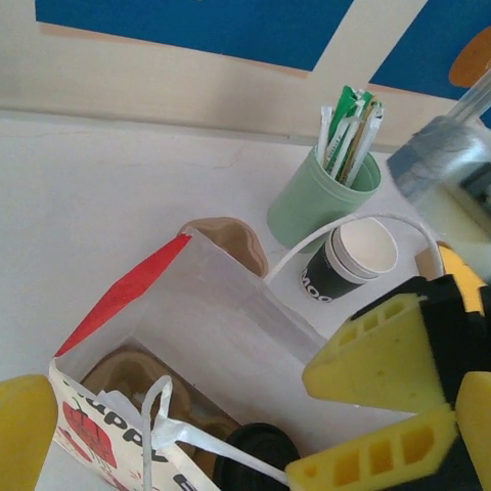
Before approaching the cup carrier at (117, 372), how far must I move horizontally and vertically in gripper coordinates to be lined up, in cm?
left 13.6 cm, down 21.9 cm
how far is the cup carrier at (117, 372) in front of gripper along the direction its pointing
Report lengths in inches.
9.4 in
